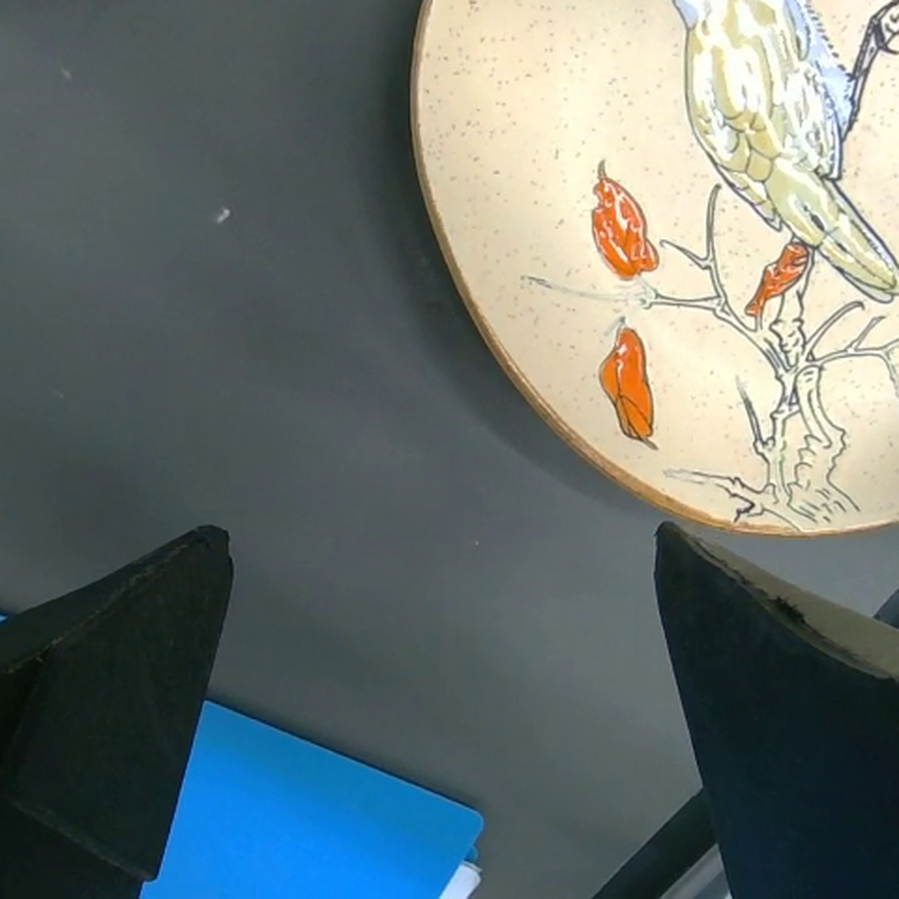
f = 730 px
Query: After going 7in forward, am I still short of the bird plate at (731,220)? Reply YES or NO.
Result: NO.
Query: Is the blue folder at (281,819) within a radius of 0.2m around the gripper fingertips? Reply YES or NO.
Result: YES.
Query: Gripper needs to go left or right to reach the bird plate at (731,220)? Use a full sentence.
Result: In this image, the bird plate at (731,220) sits on the gripper's right.
